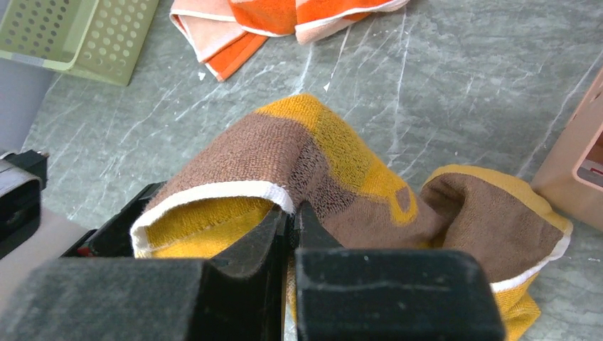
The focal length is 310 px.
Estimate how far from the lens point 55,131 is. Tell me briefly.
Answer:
From the viewpoint of this photo, point 55,131 is 50.3 cm away.
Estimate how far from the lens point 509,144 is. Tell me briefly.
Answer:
From the viewpoint of this photo, point 509,144 is 26.9 cm away.
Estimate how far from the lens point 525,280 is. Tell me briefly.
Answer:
From the viewpoint of this photo, point 525,280 is 21.0 cm away.
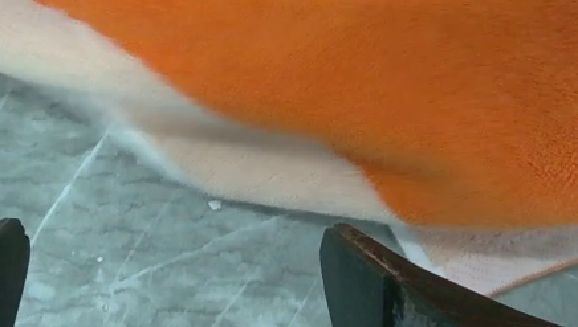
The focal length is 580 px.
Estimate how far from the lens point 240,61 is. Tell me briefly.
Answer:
From the viewpoint of this photo, point 240,61 is 18.2 cm away.
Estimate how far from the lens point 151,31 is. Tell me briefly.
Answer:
From the viewpoint of this photo, point 151,31 is 18.4 cm away.
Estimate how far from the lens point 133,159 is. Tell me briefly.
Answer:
From the viewpoint of this photo, point 133,159 is 21.0 cm away.
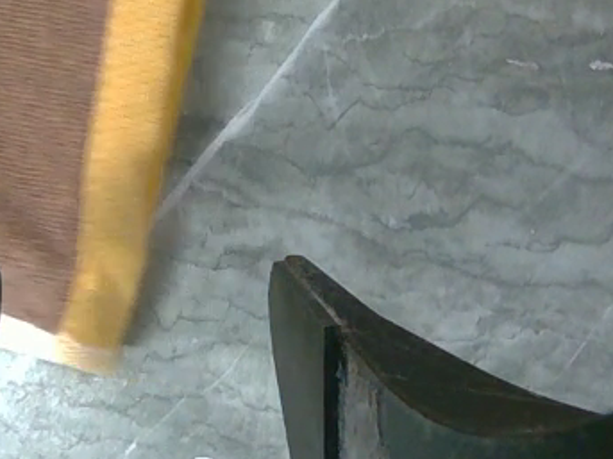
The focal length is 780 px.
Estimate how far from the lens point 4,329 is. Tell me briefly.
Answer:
From the viewpoint of this photo, point 4,329 is 18.2 cm away.
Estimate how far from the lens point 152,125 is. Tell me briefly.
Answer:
From the viewpoint of this photo, point 152,125 is 17.6 cm away.
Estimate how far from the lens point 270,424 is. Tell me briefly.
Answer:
From the viewpoint of this photo, point 270,424 is 19.0 cm away.
